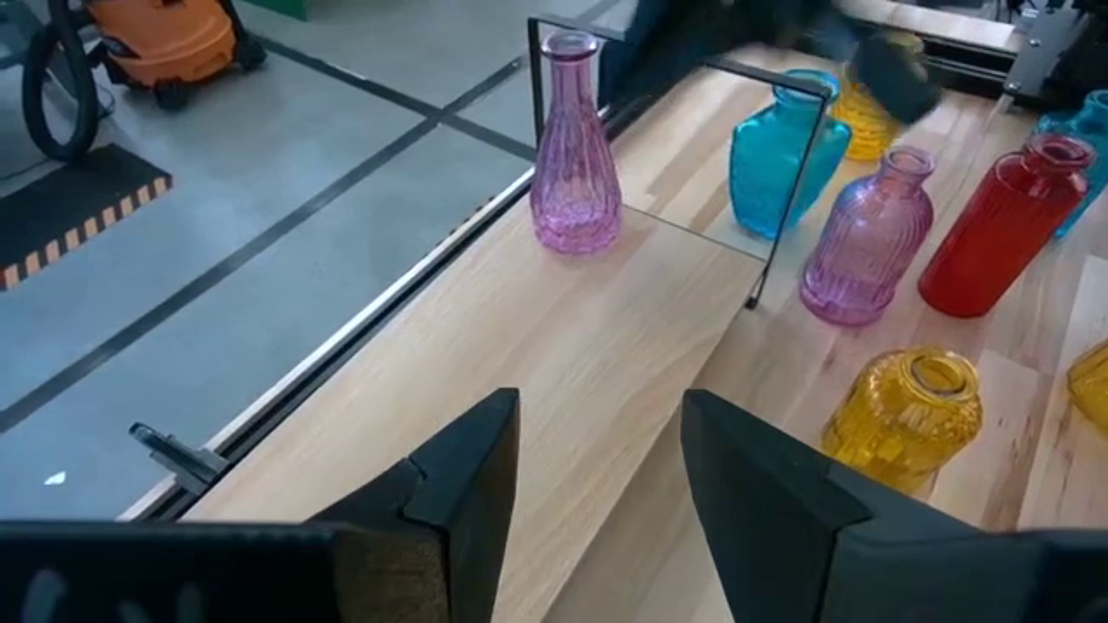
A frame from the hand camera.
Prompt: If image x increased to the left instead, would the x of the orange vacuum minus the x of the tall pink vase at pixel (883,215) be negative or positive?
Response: positive

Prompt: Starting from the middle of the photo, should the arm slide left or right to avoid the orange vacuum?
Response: right

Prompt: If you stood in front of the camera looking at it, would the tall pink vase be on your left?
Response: yes

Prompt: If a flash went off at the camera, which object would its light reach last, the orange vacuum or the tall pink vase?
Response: the orange vacuum

